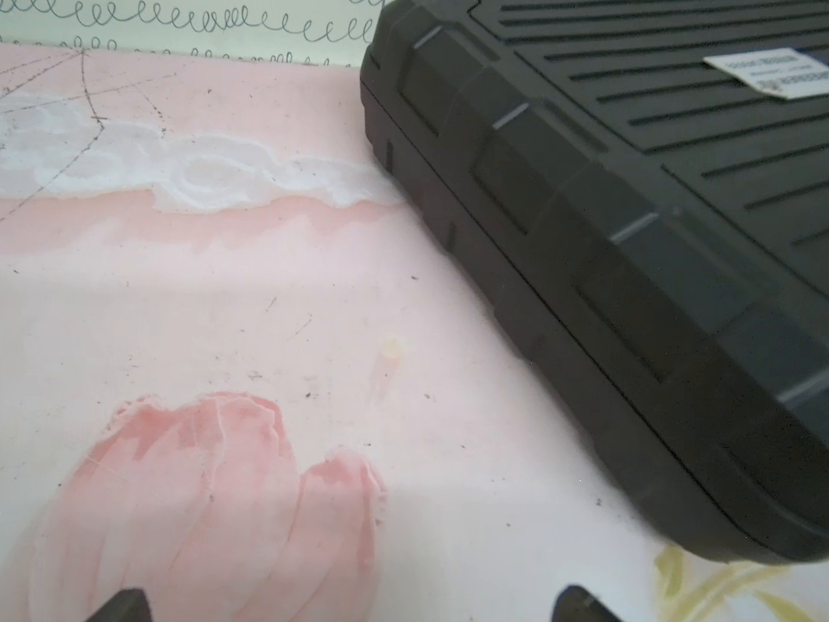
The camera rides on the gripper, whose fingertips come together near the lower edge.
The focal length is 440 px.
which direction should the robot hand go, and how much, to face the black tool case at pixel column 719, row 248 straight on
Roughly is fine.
right 11 cm / up 6 cm
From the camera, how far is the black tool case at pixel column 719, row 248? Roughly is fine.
13 cm
